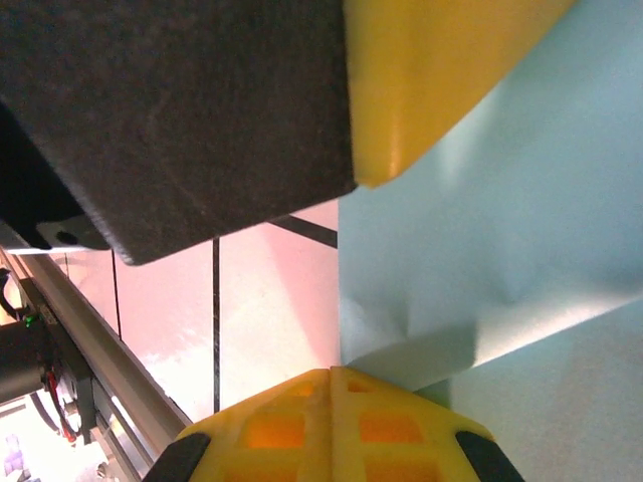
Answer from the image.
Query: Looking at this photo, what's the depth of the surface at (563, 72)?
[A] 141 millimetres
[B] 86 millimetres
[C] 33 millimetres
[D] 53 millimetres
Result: [D] 53 millimetres
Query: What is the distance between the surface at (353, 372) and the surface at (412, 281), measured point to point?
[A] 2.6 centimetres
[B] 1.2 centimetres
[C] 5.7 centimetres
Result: [A] 2.6 centimetres
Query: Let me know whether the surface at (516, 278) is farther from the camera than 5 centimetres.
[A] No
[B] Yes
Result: [B] Yes
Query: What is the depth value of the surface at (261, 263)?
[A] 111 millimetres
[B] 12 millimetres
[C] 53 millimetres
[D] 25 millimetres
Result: [A] 111 millimetres
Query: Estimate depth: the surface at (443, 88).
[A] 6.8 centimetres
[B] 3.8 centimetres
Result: [B] 3.8 centimetres
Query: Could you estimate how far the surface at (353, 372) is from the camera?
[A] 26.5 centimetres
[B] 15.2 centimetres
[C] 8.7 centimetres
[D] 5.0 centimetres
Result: [C] 8.7 centimetres
